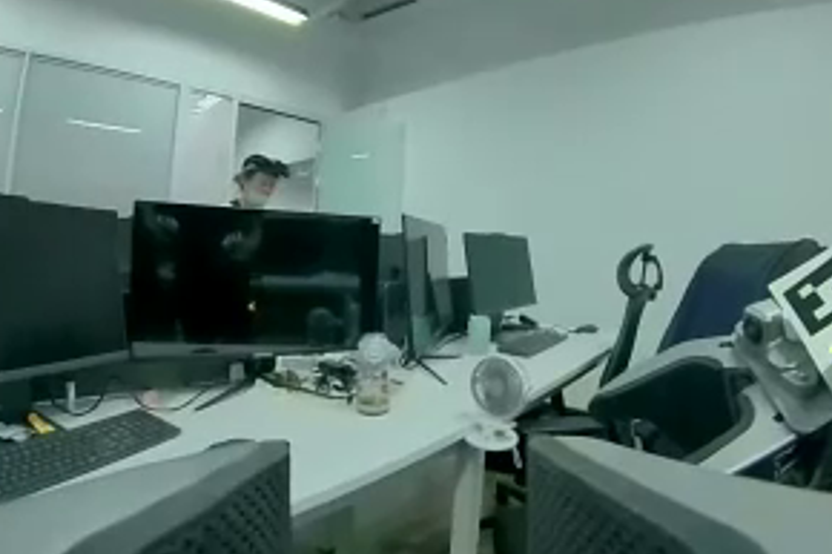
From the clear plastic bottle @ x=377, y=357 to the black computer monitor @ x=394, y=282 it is 41.2cm.
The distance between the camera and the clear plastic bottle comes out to 94.2cm.
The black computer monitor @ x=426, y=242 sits 133.5cm from the camera.
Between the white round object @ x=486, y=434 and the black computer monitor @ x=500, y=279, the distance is 94.7cm.
